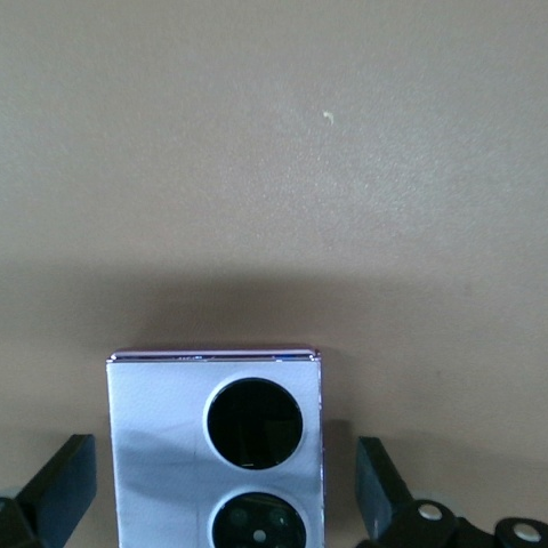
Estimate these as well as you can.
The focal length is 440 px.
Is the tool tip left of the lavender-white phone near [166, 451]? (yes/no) No.
